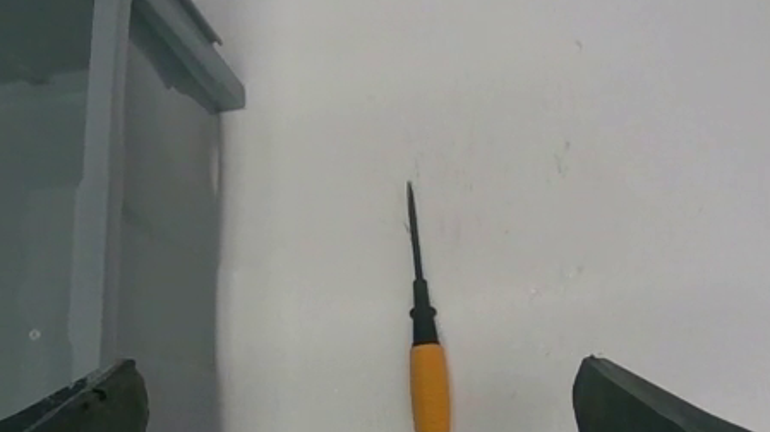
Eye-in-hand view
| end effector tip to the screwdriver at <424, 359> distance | 28.1 centimeters |
